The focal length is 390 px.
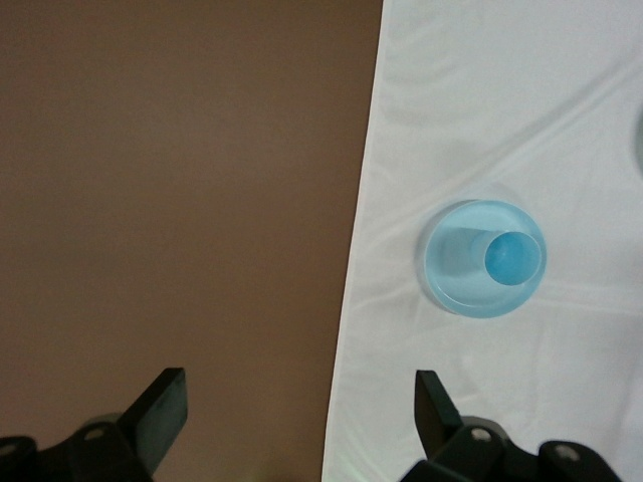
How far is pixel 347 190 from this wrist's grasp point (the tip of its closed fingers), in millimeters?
461

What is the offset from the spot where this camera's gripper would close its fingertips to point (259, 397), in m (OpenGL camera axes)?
(-0.100, -0.196, -0.495)

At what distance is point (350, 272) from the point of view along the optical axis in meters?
0.62

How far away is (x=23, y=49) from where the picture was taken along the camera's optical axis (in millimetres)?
583

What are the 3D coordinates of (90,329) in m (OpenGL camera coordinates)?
(-0.394, -0.142, -0.651)

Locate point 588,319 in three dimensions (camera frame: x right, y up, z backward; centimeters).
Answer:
(42.1, -11.9, -61.7)

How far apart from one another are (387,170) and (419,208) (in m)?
0.08

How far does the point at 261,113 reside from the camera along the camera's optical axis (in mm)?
586

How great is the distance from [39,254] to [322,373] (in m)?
0.50

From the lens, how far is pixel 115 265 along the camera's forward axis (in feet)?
2.07

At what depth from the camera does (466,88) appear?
1.860 feet

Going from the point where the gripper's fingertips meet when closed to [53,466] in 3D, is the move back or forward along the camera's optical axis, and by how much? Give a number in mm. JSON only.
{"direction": "back", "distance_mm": 64}

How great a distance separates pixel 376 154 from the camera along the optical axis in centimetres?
58.8

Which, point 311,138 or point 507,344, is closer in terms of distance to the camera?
point 311,138

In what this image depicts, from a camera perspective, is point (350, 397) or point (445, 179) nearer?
point (445, 179)

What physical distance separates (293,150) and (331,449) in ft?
1.67

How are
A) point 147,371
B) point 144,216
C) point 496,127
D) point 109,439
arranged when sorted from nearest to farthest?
point 109,439 < point 496,127 < point 144,216 < point 147,371

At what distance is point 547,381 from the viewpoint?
635 mm

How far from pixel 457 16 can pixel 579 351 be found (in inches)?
21.75

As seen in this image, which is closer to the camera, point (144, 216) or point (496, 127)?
point (496, 127)

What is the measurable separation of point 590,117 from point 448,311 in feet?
1.17

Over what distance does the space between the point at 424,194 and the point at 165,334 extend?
479mm

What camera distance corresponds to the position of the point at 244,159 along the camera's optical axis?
1.960 ft

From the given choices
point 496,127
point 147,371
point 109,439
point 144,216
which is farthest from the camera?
point 147,371

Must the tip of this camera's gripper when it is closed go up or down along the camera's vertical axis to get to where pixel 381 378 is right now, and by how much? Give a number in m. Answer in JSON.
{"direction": "down", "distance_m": 0.158}

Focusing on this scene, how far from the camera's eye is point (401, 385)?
64.6 centimetres

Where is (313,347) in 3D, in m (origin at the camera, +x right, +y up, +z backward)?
(-0.018, -0.169, -0.641)
